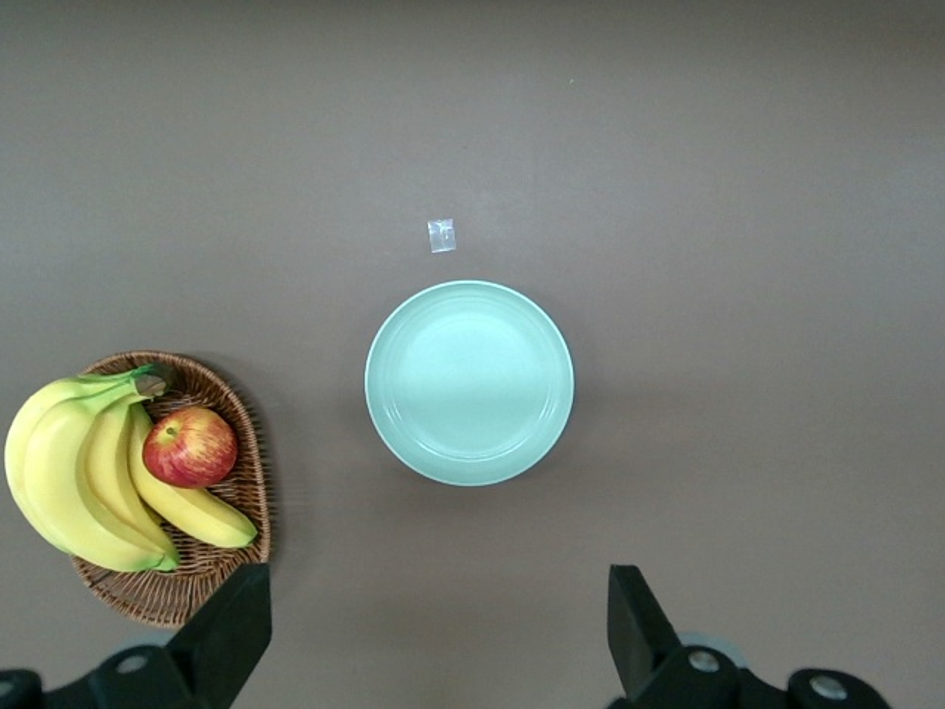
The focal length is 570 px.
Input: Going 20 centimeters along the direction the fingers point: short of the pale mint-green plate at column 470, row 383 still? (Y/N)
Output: Y
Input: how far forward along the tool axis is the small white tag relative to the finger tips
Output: 40 centimeters
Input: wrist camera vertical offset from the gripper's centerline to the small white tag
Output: 15 centimeters up
